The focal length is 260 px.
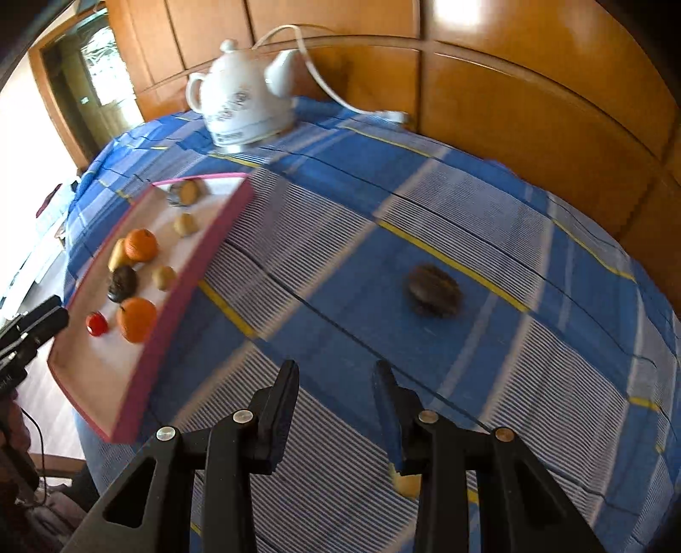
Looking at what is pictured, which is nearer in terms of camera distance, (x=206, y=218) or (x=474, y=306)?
(x=474, y=306)

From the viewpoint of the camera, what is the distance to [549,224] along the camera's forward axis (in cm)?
23.0

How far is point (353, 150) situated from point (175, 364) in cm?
32.5

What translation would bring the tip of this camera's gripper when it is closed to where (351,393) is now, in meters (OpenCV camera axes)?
(0.010, 0.029, 0.040)

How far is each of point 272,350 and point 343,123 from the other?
1.263 feet

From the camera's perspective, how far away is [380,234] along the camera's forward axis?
238 mm

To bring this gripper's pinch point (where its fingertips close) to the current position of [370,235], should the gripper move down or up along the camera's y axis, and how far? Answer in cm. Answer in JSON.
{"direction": "up", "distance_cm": 9.3}

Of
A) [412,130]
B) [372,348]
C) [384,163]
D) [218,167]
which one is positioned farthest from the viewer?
[412,130]

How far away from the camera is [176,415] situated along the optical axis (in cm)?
16.0

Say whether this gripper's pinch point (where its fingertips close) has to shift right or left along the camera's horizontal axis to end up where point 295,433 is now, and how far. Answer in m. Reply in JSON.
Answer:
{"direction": "left", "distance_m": 0.028}

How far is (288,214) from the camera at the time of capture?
25.9 cm

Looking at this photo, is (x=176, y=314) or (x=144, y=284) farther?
(x=144, y=284)

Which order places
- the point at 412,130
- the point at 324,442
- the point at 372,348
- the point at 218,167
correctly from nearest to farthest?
the point at 324,442
the point at 372,348
the point at 218,167
the point at 412,130

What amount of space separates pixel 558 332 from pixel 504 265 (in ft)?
0.276

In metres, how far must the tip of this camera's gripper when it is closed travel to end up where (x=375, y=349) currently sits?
0.063

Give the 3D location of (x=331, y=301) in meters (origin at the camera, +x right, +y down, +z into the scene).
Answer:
(-0.003, 0.004, 0.207)

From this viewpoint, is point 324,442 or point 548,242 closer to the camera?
point 324,442

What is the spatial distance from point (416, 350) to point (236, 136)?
393 mm

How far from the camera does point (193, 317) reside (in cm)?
20.4

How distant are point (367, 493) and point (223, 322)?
6.63 inches

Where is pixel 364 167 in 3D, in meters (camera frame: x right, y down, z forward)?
(0.037, -0.160, 0.293)

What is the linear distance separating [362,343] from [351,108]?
1.135 ft

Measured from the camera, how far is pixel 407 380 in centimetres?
17.1

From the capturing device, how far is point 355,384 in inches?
6.80

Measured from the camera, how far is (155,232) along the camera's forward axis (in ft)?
0.894

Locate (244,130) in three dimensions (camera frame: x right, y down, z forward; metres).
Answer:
(-0.140, -0.257, 0.327)

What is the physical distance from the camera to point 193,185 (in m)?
0.276
